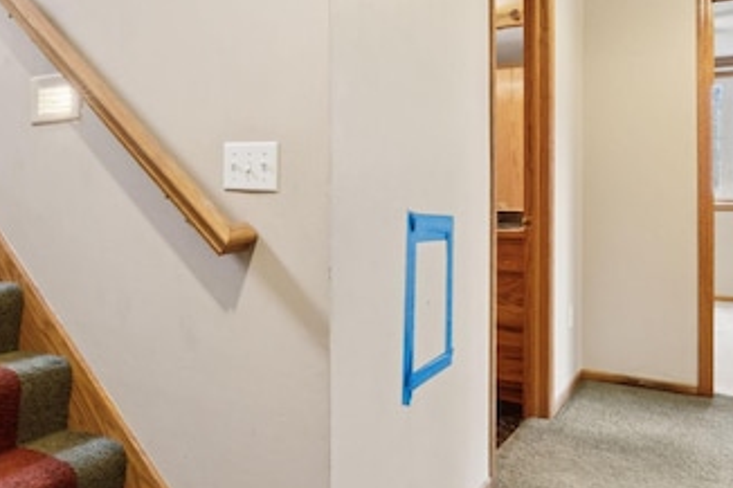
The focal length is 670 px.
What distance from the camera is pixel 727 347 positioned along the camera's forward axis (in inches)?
193

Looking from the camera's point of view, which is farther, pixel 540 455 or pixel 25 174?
pixel 540 455

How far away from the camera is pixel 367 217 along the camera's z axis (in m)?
1.62

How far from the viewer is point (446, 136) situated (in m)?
2.09

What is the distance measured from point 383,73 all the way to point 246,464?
1.01 m

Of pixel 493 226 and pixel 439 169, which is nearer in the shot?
pixel 439 169

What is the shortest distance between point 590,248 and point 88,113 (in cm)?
295

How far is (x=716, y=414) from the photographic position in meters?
3.46

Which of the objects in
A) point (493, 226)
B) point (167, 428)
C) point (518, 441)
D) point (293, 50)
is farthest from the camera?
point (518, 441)

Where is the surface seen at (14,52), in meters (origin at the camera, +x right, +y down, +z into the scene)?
(-1.11, -0.60, 1.95)

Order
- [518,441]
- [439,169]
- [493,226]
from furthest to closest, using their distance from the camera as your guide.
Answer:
[518,441] → [493,226] → [439,169]

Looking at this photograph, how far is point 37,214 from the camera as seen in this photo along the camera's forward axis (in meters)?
1.93

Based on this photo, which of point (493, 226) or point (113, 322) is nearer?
point (113, 322)

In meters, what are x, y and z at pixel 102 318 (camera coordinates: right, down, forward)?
(-0.73, 0.20, 1.80)

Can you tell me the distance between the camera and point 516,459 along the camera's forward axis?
9.36 feet

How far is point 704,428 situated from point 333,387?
7.97 feet

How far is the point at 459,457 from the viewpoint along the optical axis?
2.28 metres

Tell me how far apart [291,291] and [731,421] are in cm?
273

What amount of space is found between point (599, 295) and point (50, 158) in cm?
304

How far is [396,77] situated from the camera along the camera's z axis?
5.72ft

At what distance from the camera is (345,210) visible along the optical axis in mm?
1515

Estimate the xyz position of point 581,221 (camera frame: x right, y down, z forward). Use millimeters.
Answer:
(1178, -140, 3849)

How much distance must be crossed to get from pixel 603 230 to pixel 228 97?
2.85 m
